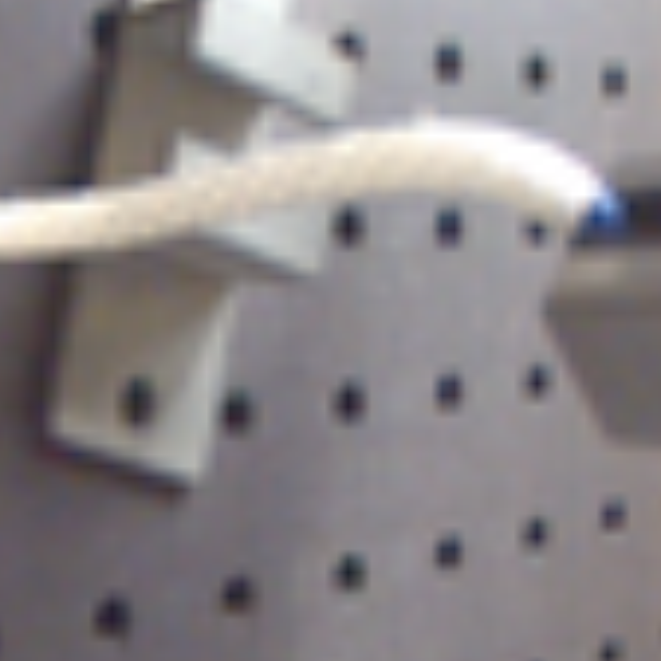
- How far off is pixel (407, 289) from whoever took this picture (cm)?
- 23.9 cm
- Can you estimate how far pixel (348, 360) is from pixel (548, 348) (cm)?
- 5.3 cm
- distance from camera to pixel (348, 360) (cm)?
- 23.2 cm
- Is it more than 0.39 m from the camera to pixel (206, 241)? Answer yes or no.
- No
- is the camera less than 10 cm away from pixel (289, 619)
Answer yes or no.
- No
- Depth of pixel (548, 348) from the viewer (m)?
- 0.262 m
